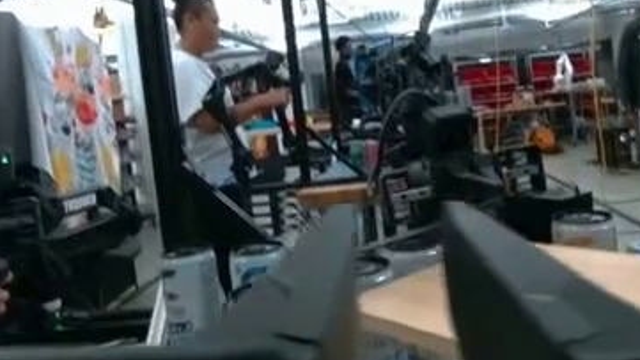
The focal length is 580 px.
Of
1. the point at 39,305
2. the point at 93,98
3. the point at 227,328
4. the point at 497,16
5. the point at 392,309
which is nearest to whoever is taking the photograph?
the point at 227,328

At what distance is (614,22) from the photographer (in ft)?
13.824

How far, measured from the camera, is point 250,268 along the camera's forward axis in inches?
22.15

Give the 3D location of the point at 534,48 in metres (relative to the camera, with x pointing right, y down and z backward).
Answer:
(1.680, -1.027, -4.344)

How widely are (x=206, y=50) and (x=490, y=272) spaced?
2.031 meters

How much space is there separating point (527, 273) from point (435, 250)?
1.416ft

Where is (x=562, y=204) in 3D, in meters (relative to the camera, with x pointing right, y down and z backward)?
(0.249, 0.025, -0.577)

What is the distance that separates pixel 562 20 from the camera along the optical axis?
4.282m

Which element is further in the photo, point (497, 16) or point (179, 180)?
point (497, 16)

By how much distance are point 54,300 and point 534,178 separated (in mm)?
717

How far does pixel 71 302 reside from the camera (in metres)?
0.928

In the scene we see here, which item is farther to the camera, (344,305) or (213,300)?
(213,300)

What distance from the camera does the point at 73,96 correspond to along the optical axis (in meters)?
3.122

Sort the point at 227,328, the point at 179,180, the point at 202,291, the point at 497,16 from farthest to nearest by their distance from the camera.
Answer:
1. the point at 497,16
2. the point at 179,180
3. the point at 202,291
4. the point at 227,328

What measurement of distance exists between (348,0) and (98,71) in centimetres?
211.9

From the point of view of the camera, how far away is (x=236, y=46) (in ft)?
14.259

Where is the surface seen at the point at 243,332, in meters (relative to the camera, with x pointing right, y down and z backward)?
(-0.008, 0.016, -0.062)

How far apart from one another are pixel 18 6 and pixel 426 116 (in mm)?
3513

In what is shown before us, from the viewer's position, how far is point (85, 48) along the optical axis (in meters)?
3.255

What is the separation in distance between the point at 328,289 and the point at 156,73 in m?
0.750

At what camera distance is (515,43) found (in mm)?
4364

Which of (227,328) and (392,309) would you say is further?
(392,309)

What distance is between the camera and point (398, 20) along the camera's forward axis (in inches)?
179.77
